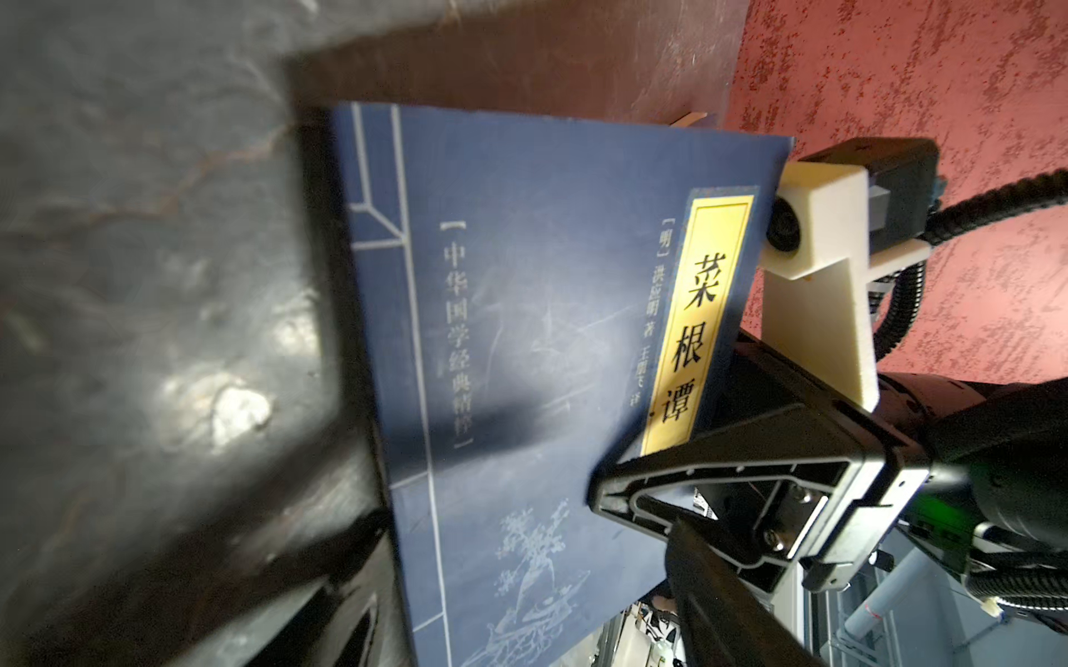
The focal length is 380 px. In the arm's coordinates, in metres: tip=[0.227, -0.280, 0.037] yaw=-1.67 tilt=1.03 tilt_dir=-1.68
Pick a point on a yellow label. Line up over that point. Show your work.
Yellow label: at (717, 216)
Where the gripper would land: (477, 519)
Gap right in the image ≈ 0.076 m
Gap up in the image ≈ 0.066 m
Image right, in the arm's axes = (cos(yaw), sin(yaw)) = (cos(-1.67), sin(-1.67)) = (-0.099, -0.995)
Image up, in the arm's axes = (-sin(yaw), cos(yaw)) = (0.995, -0.099)
Move = gap right · image right + gap up · image up = 0.076 · (-0.099, -0.995) + 0.066 · (0.995, -0.099) = (0.058, -0.082) m
New position = tip + move = (0.227, -0.280) + (0.058, -0.082) = (0.285, -0.362) m
Length of the move = √(0.058² + (-0.082)²) = 0.100 m
Lined up before the move (within 0.02 m)? 0.100 ≥ 0.02, so no
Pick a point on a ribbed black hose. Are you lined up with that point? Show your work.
Ribbed black hose: at (951, 220)
Where the gripper would land: (477, 519)
Gap right in the image ≈ 0.132 m
Gap up in the image ≈ 0.061 m
Image right, in the arm's axes = (cos(yaw), sin(yaw)) = (cos(-1.67), sin(-1.67)) = (-0.099, -0.995)
Image up, in the arm's axes = (-sin(yaw), cos(yaw)) = (0.995, -0.099)
Move = gap right · image right + gap up · image up = 0.132 · (-0.099, -0.995) + 0.061 · (0.995, -0.099) = (0.048, -0.137) m
New position = tip + move = (0.227, -0.280) + (0.048, -0.137) = (0.275, -0.417) m
Length of the move = √(0.048² + (-0.137)²) = 0.145 m
Lined up (within 0.02 m)? 0.145 ≥ 0.02, so no
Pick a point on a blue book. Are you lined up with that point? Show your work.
Blue book: at (558, 244)
Where the gripper would land: (477, 519)
Gap right in the image ≈ 0.022 m
Gap up in the image ≈ 0.066 m
Image right, in the arm's axes = (cos(yaw), sin(yaw)) = (cos(-1.67), sin(-1.67)) = (-0.099, -0.995)
Image up, in the arm's axes = (-sin(yaw), cos(yaw)) = (0.995, -0.099)
Move = gap right · image right + gap up · image up = 0.022 · (-0.099, -0.995) + 0.066 · (0.995, -0.099) = (0.063, -0.028) m
New position = tip + move = (0.227, -0.280) + (0.063, -0.028) = (0.290, -0.308) m
Length of the move = √(0.063² + (-0.028)²) = 0.069 m
Lined up (within 0.02 m)? 0.069 ≥ 0.02, so no
